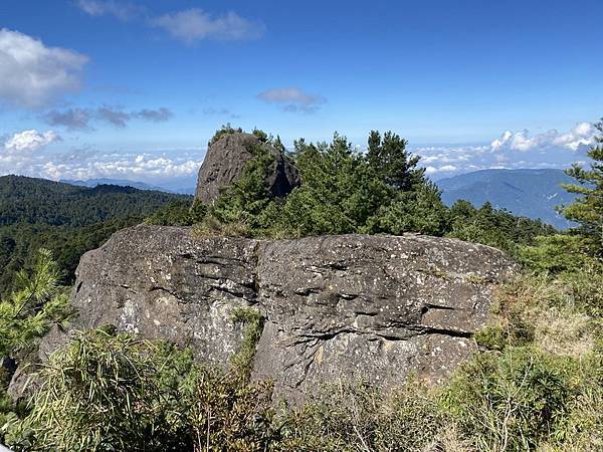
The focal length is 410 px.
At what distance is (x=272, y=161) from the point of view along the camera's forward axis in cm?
3338

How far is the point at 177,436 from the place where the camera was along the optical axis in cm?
547

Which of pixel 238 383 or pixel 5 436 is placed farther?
pixel 238 383

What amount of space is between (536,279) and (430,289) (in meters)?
2.88

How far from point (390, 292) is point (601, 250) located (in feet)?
55.7

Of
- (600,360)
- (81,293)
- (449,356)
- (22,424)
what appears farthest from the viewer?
(81,293)

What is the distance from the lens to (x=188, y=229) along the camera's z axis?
1655 centimetres

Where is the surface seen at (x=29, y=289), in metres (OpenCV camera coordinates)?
(-4.11, 0.96, 6.25)

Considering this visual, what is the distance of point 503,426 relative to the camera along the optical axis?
6309 mm

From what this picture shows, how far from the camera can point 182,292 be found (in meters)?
16.3

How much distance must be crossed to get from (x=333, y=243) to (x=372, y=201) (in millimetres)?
6139

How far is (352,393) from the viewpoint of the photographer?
7086mm

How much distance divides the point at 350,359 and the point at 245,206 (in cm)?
1145

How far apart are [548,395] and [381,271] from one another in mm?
5927

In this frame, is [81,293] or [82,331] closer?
[82,331]

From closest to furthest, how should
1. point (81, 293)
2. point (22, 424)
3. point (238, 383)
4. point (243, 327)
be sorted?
point (22, 424)
point (238, 383)
point (243, 327)
point (81, 293)

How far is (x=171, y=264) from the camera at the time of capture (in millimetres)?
16344

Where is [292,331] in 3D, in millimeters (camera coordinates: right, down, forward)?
(-292, 3626, 14148)

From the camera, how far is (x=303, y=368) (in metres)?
13.7

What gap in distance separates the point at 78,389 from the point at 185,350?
1236 centimetres

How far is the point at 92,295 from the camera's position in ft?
62.3

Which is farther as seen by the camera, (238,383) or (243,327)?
(243,327)

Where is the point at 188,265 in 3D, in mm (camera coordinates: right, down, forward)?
(-4377, 1537, 16016)
